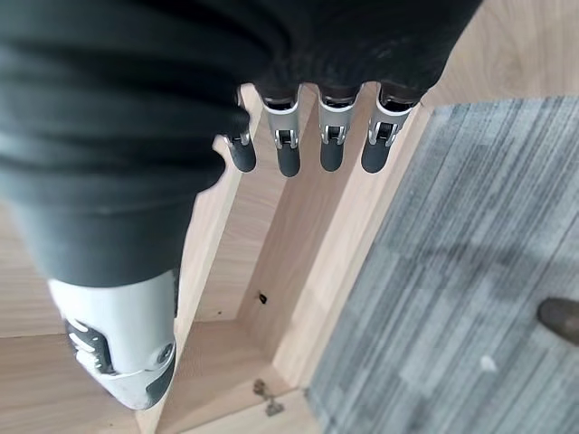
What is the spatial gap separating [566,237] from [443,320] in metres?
0.266

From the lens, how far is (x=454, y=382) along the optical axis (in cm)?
58.6

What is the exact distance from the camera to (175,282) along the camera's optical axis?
6.1 cm

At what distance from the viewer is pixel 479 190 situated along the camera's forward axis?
60.8 cm

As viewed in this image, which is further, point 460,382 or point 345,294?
point 345,294

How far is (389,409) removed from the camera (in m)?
0.663

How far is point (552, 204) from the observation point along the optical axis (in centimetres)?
52.2

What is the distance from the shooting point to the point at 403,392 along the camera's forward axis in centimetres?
64.8

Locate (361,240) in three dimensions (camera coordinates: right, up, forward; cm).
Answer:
(21.8, -2.5, 72.7)

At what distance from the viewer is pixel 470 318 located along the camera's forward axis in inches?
22.98

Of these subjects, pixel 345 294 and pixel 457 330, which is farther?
pixel 345 294

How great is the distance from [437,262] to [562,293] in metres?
0.208

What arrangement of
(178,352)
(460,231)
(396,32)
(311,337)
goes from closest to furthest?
(396,32), (178,352), (460,231), (311,337)

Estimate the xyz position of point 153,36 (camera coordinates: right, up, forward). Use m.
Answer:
(-0.016, 0.026, 0.038)

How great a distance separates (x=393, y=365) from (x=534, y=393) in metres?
0.253

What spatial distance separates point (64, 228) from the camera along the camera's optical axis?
4.3 cm

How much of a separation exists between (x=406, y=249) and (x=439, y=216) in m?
0.103

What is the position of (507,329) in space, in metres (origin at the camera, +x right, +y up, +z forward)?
(0.441, -0.189, 0.540)

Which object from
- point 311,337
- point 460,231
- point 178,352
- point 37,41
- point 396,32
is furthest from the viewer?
point 311,337

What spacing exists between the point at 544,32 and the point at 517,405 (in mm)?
614

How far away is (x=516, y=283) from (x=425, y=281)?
0.529ft

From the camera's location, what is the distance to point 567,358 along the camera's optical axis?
1.569ft

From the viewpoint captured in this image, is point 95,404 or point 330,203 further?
point 330,203
